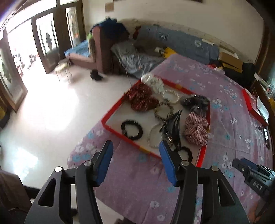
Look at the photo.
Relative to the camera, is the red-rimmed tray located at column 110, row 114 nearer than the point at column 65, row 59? Yes.
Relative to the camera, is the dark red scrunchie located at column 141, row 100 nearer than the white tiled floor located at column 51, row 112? Yes.
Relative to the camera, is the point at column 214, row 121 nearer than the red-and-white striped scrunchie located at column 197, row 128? No.
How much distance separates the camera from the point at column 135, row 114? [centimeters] 29.5 cm.
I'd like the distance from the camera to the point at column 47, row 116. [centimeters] 123.3 cm.
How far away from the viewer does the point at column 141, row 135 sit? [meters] 0.255 m.
